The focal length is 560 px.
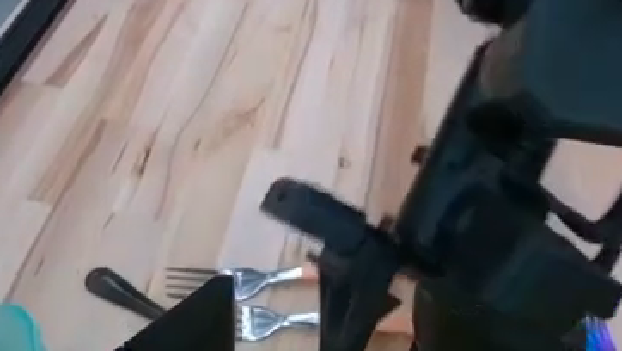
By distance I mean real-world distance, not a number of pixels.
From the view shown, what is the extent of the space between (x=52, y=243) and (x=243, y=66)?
0.23 m

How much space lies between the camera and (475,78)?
279mm

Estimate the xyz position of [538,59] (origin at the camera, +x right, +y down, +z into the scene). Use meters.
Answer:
(0.080, -0.041, 0.204)

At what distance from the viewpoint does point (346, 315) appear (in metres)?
0.27

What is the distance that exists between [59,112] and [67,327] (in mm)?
197

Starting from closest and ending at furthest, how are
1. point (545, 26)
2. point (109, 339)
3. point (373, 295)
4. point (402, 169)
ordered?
point (545, 26) < point (373, 295) < point (109, 339) < point (402, 169)

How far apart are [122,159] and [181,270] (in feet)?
0.38

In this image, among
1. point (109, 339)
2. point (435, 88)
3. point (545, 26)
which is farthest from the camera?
point (435, 88)

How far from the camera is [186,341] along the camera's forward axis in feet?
0.24

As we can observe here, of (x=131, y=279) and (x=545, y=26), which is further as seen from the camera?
(x=131, y=279)

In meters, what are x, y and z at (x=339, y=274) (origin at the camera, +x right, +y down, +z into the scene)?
(0.013, 0.047, 0.264)

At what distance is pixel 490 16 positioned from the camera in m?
0.27

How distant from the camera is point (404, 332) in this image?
370 millimetres

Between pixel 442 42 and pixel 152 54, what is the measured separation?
0.28 m

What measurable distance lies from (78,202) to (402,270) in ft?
0.87

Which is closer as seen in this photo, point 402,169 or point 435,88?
point 402,169

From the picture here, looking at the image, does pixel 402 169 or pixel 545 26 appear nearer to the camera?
pixel 545 26

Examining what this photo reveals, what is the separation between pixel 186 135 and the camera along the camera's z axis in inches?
18.06

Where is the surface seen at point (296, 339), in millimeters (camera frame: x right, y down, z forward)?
(-10, 108, 362)

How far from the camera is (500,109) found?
0.26 metres

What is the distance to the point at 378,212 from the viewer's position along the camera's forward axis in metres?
0.43

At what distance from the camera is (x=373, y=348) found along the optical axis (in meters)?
0.36

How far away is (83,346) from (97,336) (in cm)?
1.1
